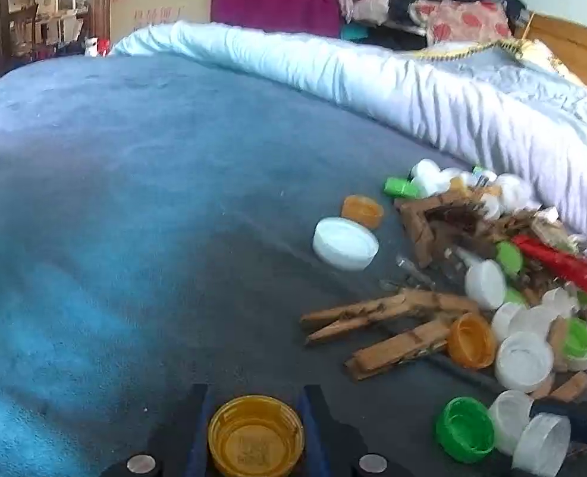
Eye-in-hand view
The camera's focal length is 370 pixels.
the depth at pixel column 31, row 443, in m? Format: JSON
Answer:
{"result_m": 0.077}
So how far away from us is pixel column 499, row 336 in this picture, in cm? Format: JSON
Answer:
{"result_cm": 15.4}
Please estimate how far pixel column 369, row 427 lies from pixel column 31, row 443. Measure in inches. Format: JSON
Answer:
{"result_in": 4.4}
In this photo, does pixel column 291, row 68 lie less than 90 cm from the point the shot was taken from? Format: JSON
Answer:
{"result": true}
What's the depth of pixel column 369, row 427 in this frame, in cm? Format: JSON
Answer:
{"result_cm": 11.1}
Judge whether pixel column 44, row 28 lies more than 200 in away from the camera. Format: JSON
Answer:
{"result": false}
